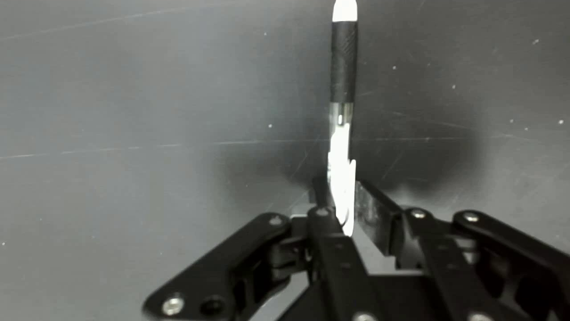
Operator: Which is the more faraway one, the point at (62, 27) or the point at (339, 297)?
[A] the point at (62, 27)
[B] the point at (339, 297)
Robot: A
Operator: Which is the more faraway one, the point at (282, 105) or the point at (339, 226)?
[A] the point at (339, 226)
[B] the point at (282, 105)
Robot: B
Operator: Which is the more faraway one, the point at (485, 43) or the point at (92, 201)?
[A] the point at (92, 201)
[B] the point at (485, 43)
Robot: A
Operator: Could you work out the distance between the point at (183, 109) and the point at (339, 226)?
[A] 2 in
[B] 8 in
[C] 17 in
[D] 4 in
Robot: D
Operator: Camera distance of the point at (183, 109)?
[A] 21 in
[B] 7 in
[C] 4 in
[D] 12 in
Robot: B
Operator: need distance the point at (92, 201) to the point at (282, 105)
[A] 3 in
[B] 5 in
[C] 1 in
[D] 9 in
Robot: B
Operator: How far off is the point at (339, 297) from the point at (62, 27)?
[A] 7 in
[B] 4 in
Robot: A
